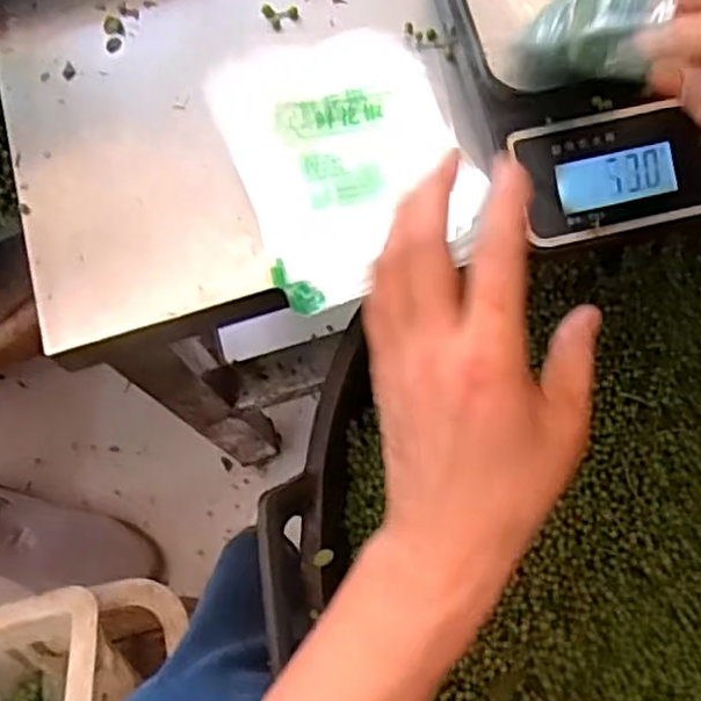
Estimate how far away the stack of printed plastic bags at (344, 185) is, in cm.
41.9
